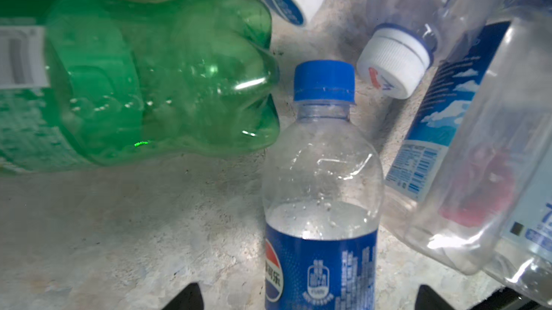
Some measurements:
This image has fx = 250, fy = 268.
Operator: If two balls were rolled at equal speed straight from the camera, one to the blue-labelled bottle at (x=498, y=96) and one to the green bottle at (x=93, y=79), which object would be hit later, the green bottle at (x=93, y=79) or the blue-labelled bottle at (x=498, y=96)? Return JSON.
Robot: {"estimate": "the blue-labelled bottle"}
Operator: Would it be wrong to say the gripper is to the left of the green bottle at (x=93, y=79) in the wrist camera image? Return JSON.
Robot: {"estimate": "yes"}
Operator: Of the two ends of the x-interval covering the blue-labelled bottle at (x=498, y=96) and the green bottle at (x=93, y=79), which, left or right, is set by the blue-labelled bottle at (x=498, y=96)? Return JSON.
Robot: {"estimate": "right"}
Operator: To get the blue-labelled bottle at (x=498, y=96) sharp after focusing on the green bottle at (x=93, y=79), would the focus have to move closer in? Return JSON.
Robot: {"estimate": "no"}
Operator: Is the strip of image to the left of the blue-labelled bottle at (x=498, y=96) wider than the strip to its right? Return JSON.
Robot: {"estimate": "yes"}
